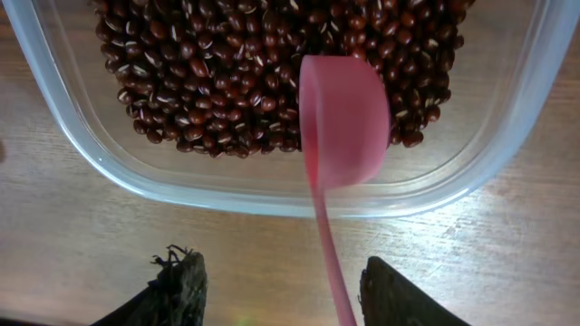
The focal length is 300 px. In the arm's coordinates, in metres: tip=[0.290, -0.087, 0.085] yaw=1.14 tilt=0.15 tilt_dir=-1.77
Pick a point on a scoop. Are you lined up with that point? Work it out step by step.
Scoop: at (345, 116)
Spot straight below the gripper: (311, 150)
Offset right in the image ≈ 0.015 m
Offset up in the image ≈ 0.044 m
Image right, in the arm's axes = (cos(yaw), sin(yaw)) = (cos(1.14), sin(1.14)) = (0.418, 0.909)
Image up, in the arm's axes = (-sin(yaw), cos(yaw)) = (-0.909, 0.418)
Move = offset right × image right + offset up × image up = 0.015 × (0.418, 0.909) + 0.044 × (-0.909, 0.418) = (-0.034, 0.032) m
Goal = tip + move = (0.290, -0.087) + (-0.034, 0.032) = (0.256, -0.055) m
Length of the move = √((-0.034)² + 0.032²) = 0.047 m
Lined up (within 0.02 m)? 0.047 ≥ 0.02, so no
